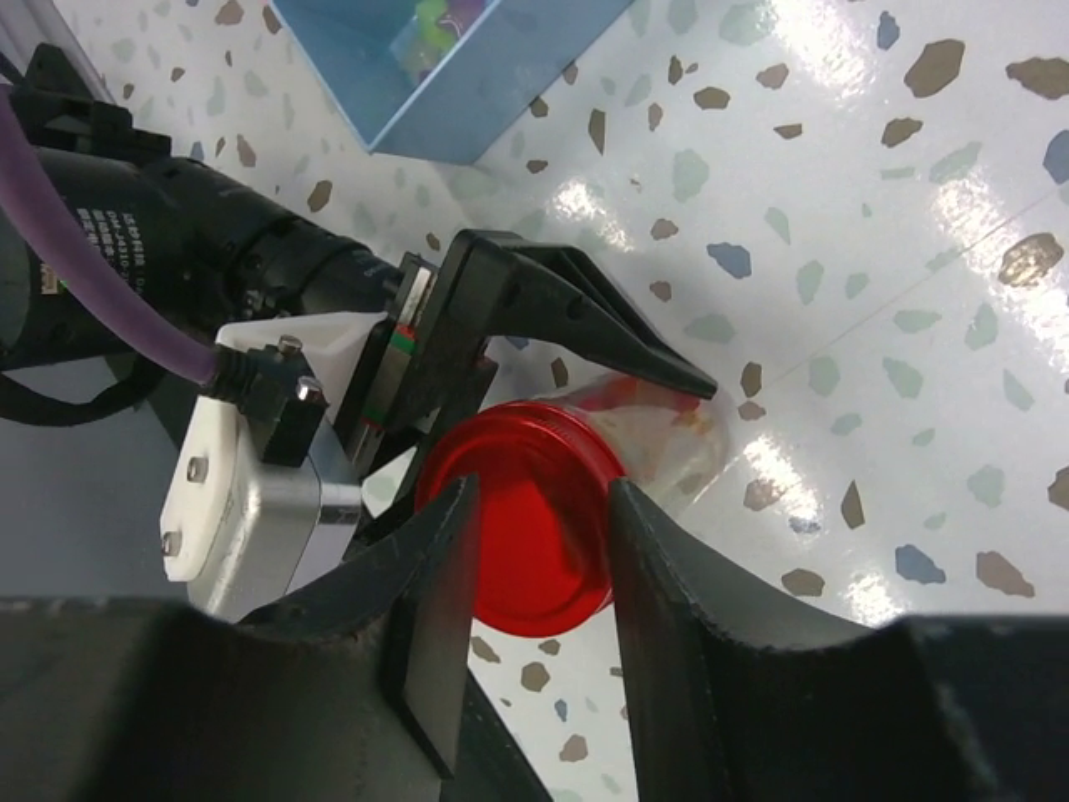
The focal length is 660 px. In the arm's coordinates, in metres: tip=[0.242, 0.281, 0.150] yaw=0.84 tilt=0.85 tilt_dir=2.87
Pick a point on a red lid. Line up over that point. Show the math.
Red lid: at (543, 466)
Where the gripper would land: (576, 473)
Offset right in the picture ≈ -0.009 m
Offset up in the picture ≈ 0.001 m
Picture right, in the arm's axes = (cos(yaw), sin(yaw)) = (cos(0.84), sin(0.84)) = (0.667, 0.745)
Picture up, in the arm's axes = (-sin(yaw), cos(yaw)) = (-0.745, 0.667)
Move = offset right × picture right + offset up × picture up = -0.009 × (0.667, 0.745) + 0.001 × (-0.745, 0.667) = (-0.007, -0.006) m
Goal = tip + move = (0.242, 0.281) + (-0.007, -0.006) = (0.235, 0.275) m
Distance to move = √((-0.007)² + (-0.006)²) = 0.009 m
Lined up to begin with (within 0.02 m)? 0.009 < 0.02, so yes
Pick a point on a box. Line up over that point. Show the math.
Box: at (421, 96)
Where the gripper would land: (576, 473)
Offset right in the picture ≈ -0.081 m
Offset up in the picture ≈ 0.116 m
Picture right, in the arm's axes = (cos(yaw), sin(yaw)) = (cos(0.84), sin(0.84)) = (0.667, 0.745)
Picture up, in the arm's axes = (-sin(yaw), cos(yaw)) = (-0.745, 0.667)
Move = offset right × picture right + offset up × picture up = -0.081 × (0.667, 0.745) + 0.116 × (-0.745, 0.667) = (-0.140, 0.017) m
Goal = tip + move = (0.242, 0.281) + (-0.140, 0.017) = (0.102, 0.298) m
Distance to move = √((-0.140)² + 0.017²) = 0.141 m
Lined up to begin with (within 0.02 m)? 0.141 ≥ 0.02, so no
